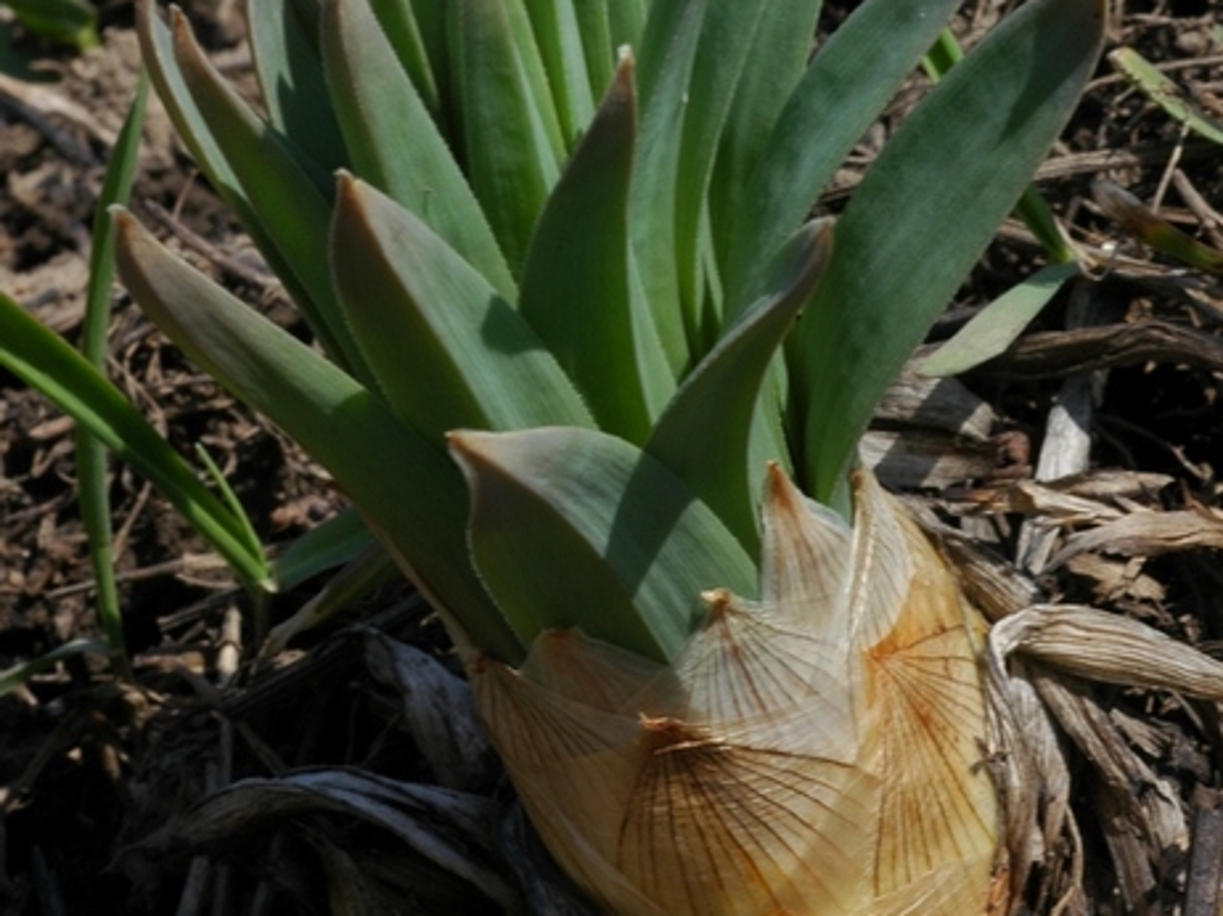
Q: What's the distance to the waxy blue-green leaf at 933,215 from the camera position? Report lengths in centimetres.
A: 30.7 cm.
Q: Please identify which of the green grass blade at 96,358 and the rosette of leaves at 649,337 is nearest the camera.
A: The rosette of leaves.
